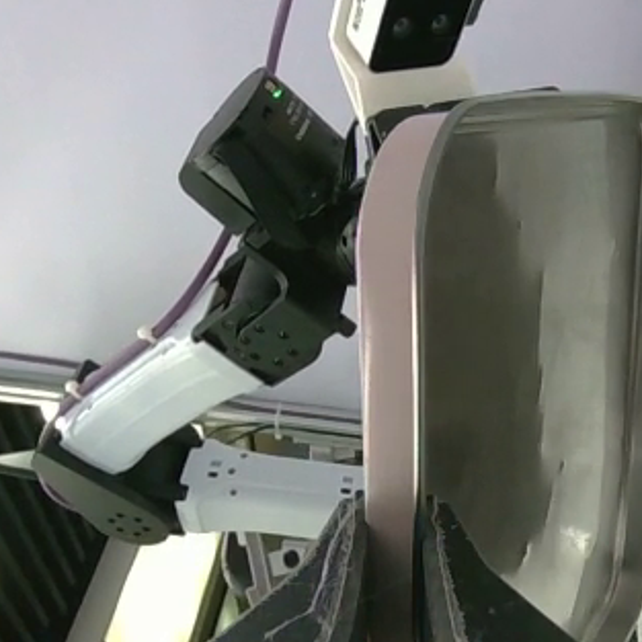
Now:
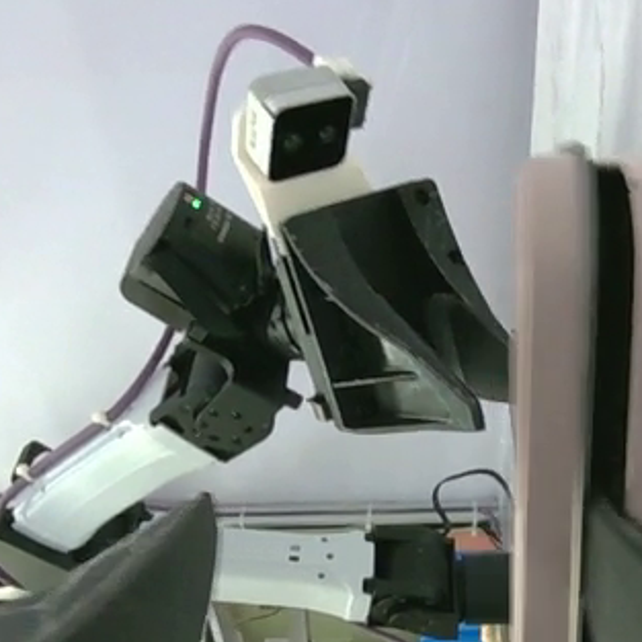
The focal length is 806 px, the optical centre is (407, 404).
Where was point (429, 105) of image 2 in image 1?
out of view
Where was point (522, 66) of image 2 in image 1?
out of view
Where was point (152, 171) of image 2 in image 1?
[239, 21]
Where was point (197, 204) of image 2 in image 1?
moved
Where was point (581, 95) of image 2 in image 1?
out of view
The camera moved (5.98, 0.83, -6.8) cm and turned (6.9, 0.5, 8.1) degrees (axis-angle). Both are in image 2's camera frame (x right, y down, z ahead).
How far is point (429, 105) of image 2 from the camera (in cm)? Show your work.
In image 1: out of view, so can't triangulate
Depth by eye ≈ 73.4 cm
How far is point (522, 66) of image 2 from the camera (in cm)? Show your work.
In image 1: out of view, so can't triangulate
Depth by eye ≈ 70.7 cm
